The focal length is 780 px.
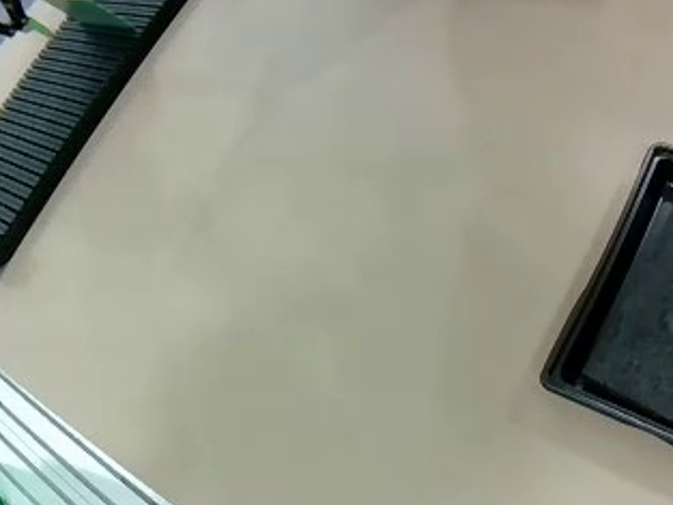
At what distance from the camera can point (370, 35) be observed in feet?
2.33

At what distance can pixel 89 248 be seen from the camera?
0.74m

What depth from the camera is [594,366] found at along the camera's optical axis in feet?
1.53

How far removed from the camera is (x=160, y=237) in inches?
27.61

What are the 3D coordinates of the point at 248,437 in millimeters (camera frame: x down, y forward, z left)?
(137, 563, 65)

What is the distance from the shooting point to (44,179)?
796 mm

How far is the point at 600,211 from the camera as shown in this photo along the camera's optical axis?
52.7cm

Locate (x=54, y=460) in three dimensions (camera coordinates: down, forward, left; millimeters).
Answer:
(238, 835, 327)

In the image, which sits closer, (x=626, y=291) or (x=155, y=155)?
(x=626, y=291)

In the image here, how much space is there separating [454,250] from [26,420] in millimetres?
601

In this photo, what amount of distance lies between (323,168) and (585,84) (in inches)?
8.98

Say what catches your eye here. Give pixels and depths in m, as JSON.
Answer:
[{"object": "table", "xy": [334, 196], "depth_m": 0.636}]

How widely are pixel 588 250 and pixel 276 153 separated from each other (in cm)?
29.6

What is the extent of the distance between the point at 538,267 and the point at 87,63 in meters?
0.59

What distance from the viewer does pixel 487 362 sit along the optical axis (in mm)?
512

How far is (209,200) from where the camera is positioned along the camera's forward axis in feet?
2.29

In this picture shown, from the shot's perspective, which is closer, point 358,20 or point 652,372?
point 652,372

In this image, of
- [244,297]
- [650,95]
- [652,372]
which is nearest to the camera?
[652,372]
